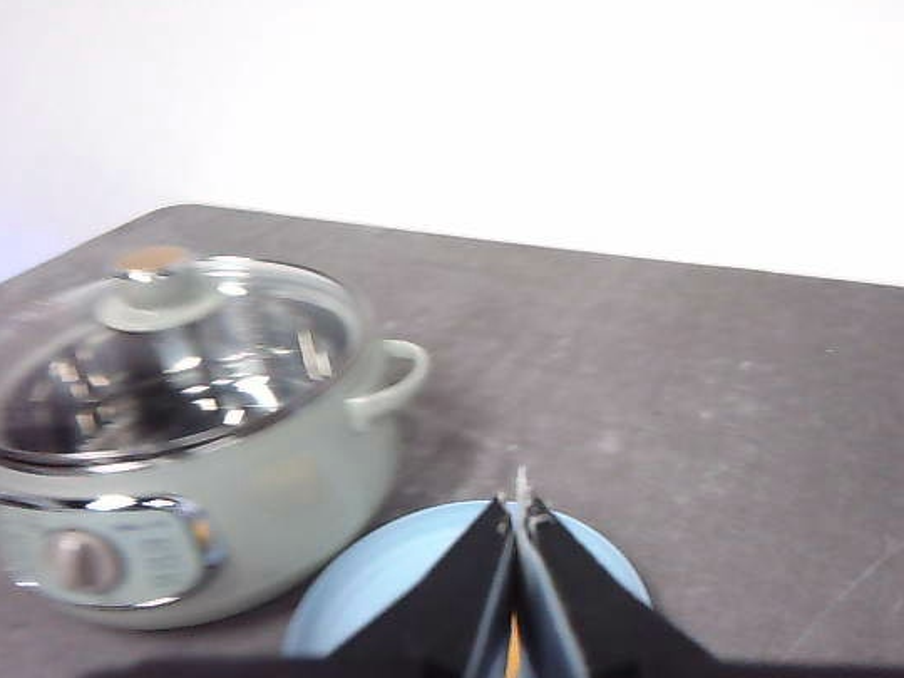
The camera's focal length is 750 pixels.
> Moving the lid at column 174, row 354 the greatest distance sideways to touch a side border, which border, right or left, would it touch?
Right.
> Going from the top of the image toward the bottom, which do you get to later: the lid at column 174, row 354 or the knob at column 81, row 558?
The knob.
